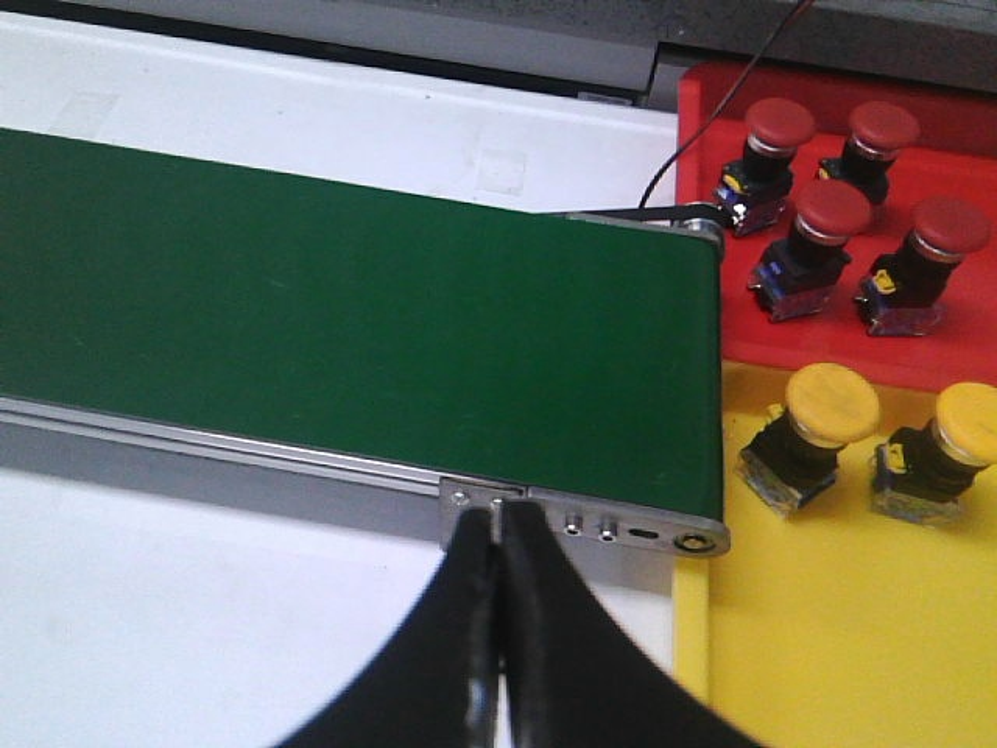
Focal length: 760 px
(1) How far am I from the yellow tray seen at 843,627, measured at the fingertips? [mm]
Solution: ~276 mm
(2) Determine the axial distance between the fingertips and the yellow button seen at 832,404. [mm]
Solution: ~187 mm
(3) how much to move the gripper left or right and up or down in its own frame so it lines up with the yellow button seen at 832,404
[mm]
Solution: 137 mm to the right, 57 mm down
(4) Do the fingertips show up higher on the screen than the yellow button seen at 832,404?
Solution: no
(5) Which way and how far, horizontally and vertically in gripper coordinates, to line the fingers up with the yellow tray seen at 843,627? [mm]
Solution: 150 mm to the right, 156 mm down
